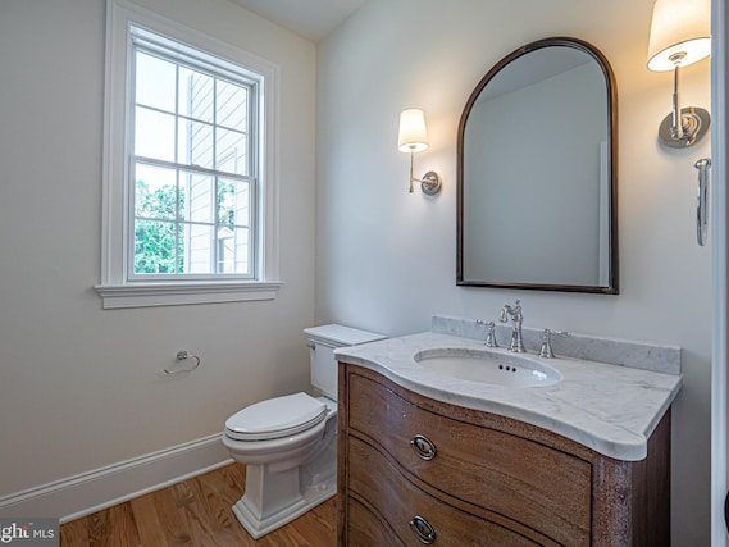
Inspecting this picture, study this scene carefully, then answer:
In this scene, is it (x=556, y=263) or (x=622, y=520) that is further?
(x=556, y=263)

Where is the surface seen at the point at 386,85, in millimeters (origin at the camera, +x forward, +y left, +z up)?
(2037, -128, 1059)

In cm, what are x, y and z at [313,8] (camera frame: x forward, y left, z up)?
(224, 31, 163)

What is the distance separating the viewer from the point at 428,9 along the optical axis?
5.91 ft

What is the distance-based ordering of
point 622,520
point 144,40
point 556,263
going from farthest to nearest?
point 144,40
point 556,263
point 622,520

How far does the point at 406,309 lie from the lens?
1911mm

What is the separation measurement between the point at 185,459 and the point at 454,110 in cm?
233

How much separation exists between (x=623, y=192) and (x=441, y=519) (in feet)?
3.81

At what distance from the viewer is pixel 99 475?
1.84 meters

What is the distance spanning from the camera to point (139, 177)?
202cm

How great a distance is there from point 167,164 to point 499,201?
1.81 meters

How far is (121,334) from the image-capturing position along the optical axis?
6.29ft

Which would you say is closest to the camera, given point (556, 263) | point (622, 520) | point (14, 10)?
point (622, 520)

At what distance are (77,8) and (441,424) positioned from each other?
2.41m

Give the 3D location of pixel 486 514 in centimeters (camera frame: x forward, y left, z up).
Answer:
(88, -30, -59)

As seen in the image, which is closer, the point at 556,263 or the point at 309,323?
the point at 556,263

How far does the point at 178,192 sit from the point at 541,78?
1953 mm

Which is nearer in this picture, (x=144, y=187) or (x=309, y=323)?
(x=144, y=187)

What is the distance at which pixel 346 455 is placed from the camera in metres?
1.36

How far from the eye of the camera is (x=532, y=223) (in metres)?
1.41

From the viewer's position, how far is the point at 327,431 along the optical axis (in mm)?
1944

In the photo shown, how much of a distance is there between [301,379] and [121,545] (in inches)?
47.8

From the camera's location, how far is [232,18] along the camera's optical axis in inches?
87.6
